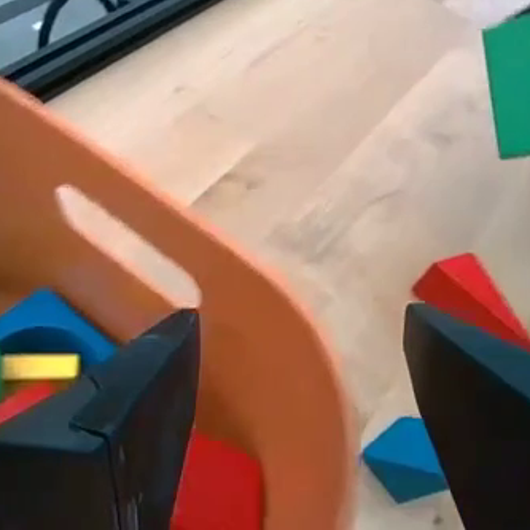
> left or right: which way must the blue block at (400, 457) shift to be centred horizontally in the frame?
Left
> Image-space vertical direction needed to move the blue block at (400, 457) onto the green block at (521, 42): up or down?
Up
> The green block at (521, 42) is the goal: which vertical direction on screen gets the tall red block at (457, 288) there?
Up
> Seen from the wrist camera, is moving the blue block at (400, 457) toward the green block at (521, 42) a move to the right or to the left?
Right
